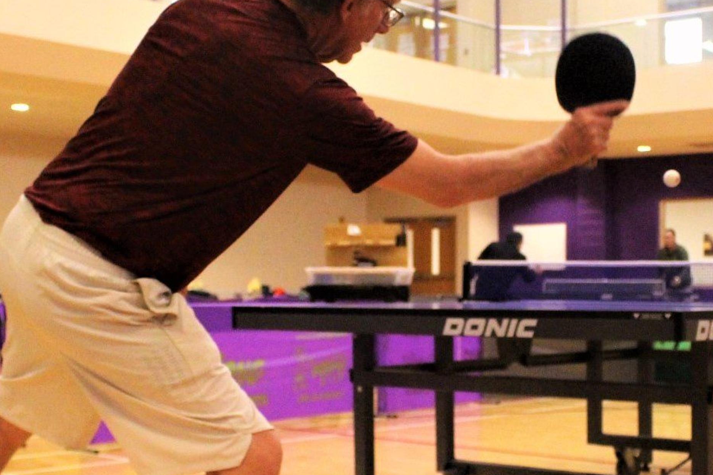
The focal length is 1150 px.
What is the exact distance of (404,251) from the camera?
62.1 feet

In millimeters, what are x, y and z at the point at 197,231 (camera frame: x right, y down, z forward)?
(-308, -10, 2302)

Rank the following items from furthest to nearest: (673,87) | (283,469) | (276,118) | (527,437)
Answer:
(673,87), (527,437), (283,469), (276,118)

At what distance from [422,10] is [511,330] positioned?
12668 millimetres

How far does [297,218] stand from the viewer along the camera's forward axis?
21.7 meters

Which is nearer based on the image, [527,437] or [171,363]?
[171,363]

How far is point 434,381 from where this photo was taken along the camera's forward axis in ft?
13.4

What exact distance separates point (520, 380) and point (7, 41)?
901 centimetres

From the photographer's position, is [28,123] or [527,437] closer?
[527,437]

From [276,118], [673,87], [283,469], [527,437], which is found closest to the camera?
[276,118]

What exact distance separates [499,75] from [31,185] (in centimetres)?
1469

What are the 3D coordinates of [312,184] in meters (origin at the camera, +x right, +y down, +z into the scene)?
(-0.81, -0.99, 22.00)

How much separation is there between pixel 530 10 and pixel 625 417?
13845mm

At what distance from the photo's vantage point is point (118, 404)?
2328mm

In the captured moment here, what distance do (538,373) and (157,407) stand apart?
880 cm

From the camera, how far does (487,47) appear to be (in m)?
16.8

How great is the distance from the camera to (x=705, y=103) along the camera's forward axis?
15151 mm

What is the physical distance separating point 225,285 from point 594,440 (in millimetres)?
15502

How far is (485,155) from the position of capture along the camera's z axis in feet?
7.87

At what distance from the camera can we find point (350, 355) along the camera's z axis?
9229 millimetres

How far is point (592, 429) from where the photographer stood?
5.21m

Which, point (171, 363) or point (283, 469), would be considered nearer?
point (171, 363)

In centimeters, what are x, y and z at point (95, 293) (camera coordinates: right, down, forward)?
(-50, 11, 226)
